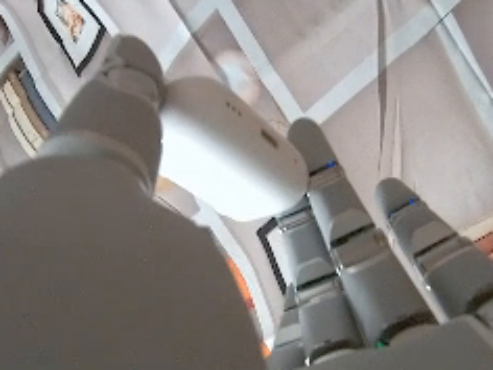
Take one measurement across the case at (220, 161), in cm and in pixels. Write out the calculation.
Real size ≈ 2.9 cm
Opposite edges: (196, 197), (253, 113)
Size in pixels = √((253 − 196)² + (197 − 113)²) = 102 px
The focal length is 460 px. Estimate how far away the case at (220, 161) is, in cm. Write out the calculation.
Distance from the camera = focal length × real size ÷ size in pixels = 460 × 2.9 ÷ 102 = 13.1 cm
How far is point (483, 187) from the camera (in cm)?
38.9
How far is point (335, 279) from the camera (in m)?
0.136
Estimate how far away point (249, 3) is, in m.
0.454
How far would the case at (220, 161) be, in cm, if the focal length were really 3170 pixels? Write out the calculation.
Distance from the camera = focal length × real size ÷ size in pixels = 3170 × 2.9 ÷ 102 = 90.1 cm
